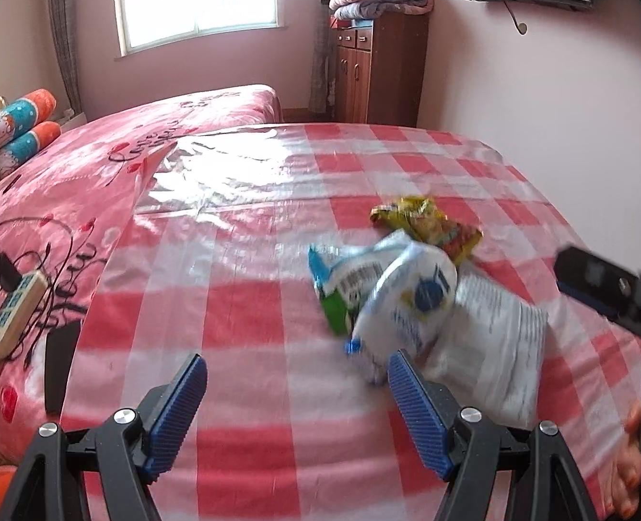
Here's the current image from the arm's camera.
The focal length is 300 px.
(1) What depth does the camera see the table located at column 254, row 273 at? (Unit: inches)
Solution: 9.1 inches
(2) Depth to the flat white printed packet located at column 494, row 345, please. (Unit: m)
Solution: 0.163 meters
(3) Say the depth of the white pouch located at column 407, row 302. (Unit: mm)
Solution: 174 millimeters
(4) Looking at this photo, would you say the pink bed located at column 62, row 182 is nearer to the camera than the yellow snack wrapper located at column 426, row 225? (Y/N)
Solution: N
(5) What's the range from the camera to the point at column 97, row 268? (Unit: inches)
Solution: 14.4 inches
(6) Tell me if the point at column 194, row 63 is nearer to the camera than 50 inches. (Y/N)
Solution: N
